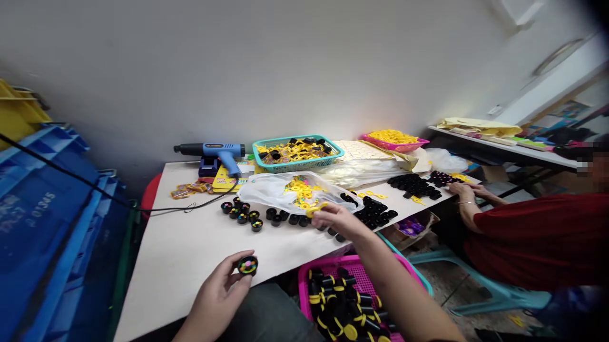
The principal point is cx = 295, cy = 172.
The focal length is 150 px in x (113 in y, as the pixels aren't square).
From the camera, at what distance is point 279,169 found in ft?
1.892

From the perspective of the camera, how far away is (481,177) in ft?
3.756

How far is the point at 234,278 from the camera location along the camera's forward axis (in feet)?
0.806

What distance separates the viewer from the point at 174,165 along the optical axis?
618 mm

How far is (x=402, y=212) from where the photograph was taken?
1.932 feet

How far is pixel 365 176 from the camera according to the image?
0.665 metres

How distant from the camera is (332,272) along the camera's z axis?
1.790 feet

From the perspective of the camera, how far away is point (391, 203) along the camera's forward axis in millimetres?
630

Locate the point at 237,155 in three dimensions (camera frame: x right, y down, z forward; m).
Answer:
(-0.236, -0.093, 0.607)

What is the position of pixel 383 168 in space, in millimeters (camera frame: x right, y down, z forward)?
(421, -29, 719)

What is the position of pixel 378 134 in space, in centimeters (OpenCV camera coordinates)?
(51.8, -31.3, 93.3)

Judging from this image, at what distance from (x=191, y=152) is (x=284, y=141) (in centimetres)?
39.6

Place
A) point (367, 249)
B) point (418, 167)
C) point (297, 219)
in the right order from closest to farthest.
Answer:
1. point (367, 249)
2. point (297, 219)
3. point (418, 167)

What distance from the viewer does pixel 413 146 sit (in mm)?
922

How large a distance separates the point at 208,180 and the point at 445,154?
4.476 feet

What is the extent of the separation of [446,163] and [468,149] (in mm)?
971

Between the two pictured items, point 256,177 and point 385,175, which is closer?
point 256,177

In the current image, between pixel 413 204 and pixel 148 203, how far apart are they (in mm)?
992

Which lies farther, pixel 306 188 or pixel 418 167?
pixel 418 167

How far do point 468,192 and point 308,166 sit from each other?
0.805 meters

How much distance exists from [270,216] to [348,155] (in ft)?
1.658

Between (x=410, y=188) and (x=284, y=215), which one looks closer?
(x=284, y=215)

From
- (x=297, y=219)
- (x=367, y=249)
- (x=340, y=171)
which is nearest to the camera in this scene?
(x=367, y=249)
